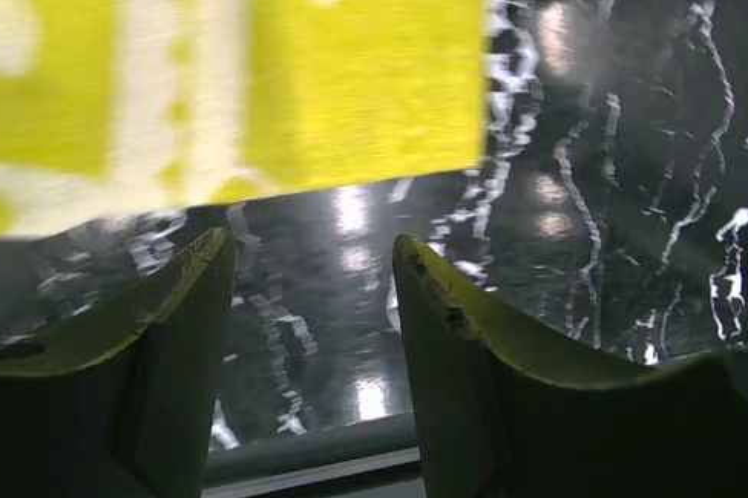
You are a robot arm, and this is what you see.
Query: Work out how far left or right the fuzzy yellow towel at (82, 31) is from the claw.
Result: Maybe 0.082 metres left.
